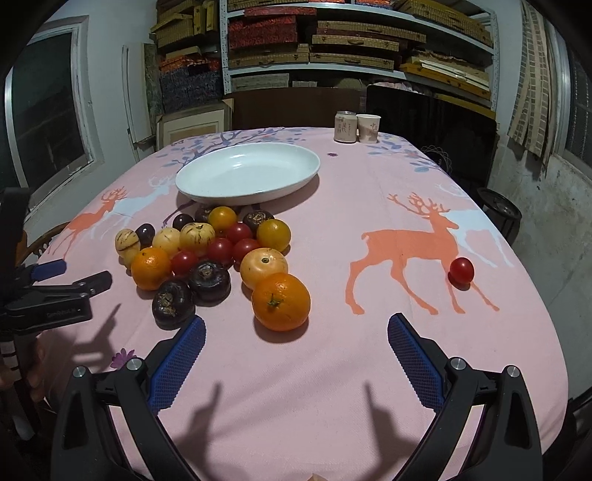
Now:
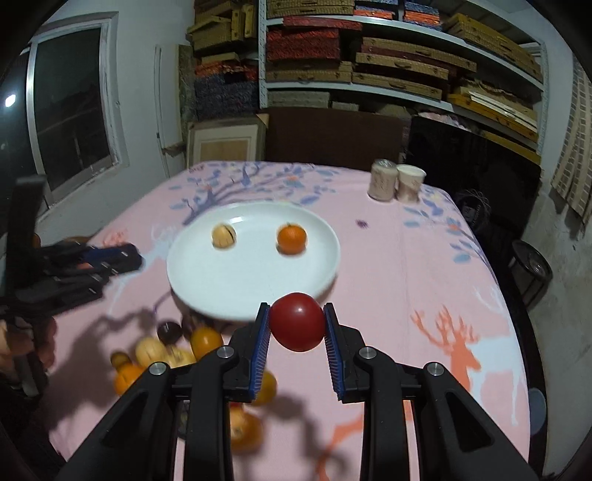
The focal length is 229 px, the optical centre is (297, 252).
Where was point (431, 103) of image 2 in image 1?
[384, 73]
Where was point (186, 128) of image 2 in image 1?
[154, 122]
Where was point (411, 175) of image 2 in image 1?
[368, 118]
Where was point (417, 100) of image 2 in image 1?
[371, 72]
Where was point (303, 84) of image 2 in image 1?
[264, 68]
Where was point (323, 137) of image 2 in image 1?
[287, 113]
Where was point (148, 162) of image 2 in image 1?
[121, 157]
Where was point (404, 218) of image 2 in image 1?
[368, 150]
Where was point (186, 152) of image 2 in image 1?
[156, 145]
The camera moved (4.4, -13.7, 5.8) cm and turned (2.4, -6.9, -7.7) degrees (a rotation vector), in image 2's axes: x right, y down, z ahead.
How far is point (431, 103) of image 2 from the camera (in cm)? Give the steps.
Same point in image 1: (384, 73)
Lens distortion: too large to triangulate
Depth by eye ≈ 93.9 cm
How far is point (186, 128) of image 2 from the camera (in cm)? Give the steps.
Same point in image 1: (154, 122)
Lens distortion: too large to triangulate
Depth by eye ≈ 140.9 cm
